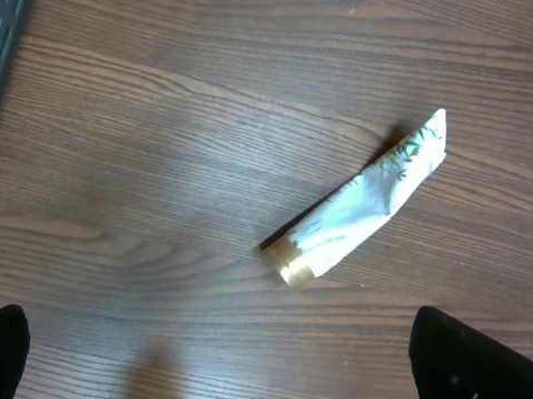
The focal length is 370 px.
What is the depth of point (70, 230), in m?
0.341
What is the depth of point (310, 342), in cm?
36.8
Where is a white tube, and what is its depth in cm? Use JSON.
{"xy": [353, 212], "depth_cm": 33.9}
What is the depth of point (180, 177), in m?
0.348
